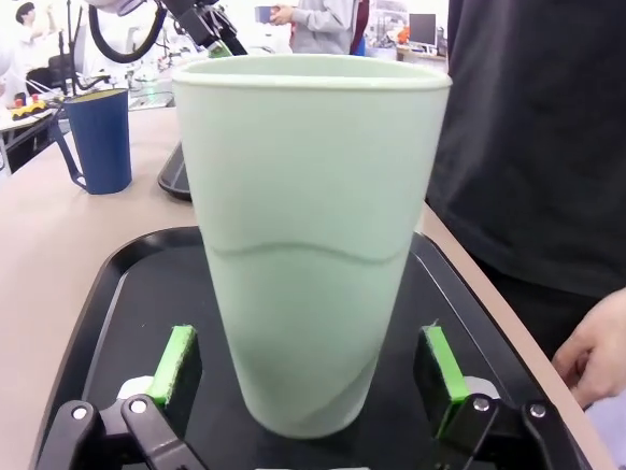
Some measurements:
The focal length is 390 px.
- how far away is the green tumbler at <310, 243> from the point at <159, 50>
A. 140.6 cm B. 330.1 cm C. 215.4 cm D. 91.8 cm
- B
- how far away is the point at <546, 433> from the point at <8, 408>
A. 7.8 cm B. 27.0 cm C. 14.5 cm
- B
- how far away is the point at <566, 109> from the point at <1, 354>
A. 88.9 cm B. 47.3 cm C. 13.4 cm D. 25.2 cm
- B
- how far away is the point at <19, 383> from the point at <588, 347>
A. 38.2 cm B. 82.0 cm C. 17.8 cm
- A
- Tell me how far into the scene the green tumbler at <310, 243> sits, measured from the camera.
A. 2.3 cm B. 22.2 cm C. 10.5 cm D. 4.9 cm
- C
